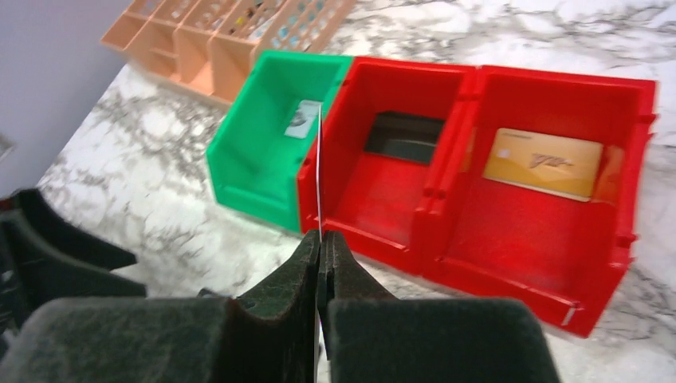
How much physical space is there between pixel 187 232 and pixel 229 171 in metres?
0.111

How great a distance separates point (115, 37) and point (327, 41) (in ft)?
1.150

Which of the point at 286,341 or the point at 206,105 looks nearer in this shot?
the point at 286,341

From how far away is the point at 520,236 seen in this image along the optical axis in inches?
11.56

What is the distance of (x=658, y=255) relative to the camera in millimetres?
259

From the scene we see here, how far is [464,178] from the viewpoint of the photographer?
286mm

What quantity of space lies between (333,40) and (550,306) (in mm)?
413

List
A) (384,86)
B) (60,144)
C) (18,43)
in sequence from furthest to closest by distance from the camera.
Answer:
(60,144) > (18,43) > (384,86)

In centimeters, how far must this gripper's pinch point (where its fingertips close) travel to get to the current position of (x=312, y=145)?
17.9

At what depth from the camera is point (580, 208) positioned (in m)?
0.286

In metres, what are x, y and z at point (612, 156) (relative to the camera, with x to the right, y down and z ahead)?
(0.208, -0.028, 0.261)

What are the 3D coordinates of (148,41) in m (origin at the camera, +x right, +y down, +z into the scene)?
(-0.290, -0.231, 0.517)

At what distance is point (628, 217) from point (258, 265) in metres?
0.320

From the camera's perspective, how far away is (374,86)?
1.166ft

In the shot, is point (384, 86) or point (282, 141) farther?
point (282, 141)

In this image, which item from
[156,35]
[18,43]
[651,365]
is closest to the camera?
[651,365]

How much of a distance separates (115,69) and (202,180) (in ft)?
1.363

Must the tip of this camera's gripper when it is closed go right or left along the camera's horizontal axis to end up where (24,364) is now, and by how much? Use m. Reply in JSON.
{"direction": "left", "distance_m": 0.021}

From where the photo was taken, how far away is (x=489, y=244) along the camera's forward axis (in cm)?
29.9

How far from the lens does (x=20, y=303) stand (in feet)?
0.808

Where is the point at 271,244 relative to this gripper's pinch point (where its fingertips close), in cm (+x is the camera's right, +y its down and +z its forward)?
(-7.0, 3.8, 23.3)

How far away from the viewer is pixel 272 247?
380mm

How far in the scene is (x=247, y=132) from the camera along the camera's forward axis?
0.395 m

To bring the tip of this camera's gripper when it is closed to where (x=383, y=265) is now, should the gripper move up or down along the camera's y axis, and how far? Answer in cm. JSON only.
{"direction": "down", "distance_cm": 5.0}

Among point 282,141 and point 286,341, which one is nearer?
point 286,341

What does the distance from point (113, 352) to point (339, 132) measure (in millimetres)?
313

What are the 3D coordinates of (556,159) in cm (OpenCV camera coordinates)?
(19.4, -3.1, 30.7)
